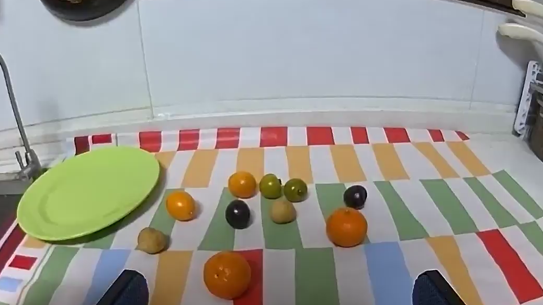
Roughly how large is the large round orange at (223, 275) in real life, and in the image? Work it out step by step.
Actual span: about 4.0 cm
Endpoints: (203, 275), (251, 275)
Span in the image = 251 - 203 = 48 px
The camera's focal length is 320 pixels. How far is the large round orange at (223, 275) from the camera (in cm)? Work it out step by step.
Distance = focal length * actual span / span in the image = 320 * 4.0 / 48 = 26.7 cm
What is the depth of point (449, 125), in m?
0.55
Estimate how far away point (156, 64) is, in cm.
47.4
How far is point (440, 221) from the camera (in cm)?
34.4
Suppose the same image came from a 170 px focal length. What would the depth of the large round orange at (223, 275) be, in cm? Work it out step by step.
Distance = focal length * actual span / span in the image = 170 * 4.0 / 48 = 14.2 cm
